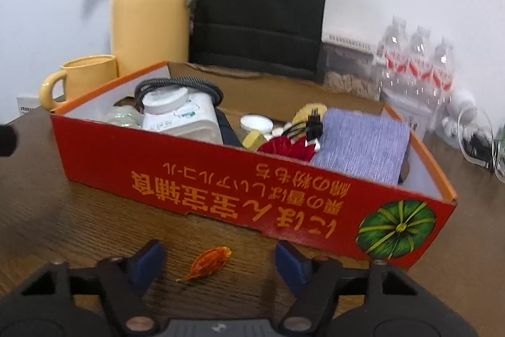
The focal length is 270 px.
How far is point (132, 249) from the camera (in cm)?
17.8
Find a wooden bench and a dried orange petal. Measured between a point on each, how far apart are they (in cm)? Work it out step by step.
Wooden bench: at (21, 210), depth: about 19.6 cm
Dried orange petal: at (206, 262), depth: about 16.2 cm
Difference across the image: about 17.5 cm
Depth difference = 19.6 - 16.2 = 3.4 cm
Total distance = sqrt(difference across the image^2 + depth difference^2) = sqrt(17.5^2 + 3.4^2) = 17.8 cm
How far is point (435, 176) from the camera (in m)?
0.163
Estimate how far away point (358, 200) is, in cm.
15.2
